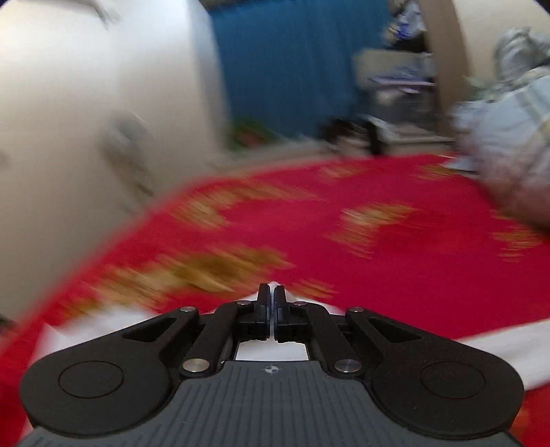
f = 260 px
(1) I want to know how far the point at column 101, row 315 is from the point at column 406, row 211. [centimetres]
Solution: roughly 75 cm
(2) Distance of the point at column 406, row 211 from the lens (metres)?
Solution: roughly 0.64 m
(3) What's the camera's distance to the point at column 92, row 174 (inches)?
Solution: roughly 60 in
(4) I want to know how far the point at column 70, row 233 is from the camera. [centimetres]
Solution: roughly 131 cm
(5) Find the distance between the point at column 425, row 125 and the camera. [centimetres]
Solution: roughly 167 cm
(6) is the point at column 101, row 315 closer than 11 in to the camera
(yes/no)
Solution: no
